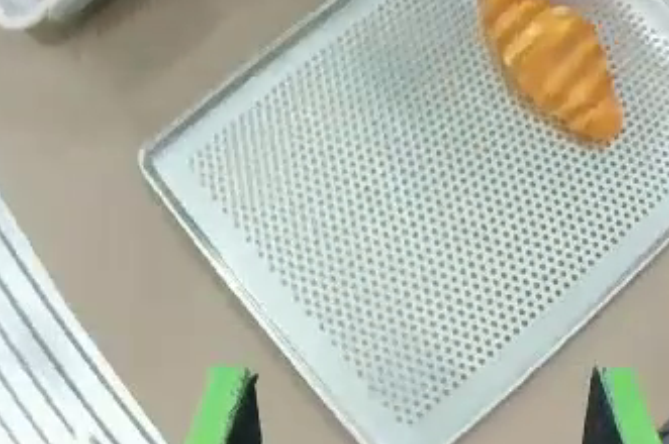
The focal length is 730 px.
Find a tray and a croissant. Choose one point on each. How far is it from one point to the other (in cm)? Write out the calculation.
Tray: at (380, 214), depth ≈ 52.5 cm
Croissant: at (548, 61), depth ≈ 50.7 cm
Difference across the image ≈ 16.1 cm
Depth difference = 52.5 − 50.7 = 1.8 cm
Straight-line distance = √(difference across the image² + depth difference²) = √(16.1² + 1.8²) = 16.2 cm
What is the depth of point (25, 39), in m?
0.555
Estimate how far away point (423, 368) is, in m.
0.500
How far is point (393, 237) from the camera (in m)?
0.520
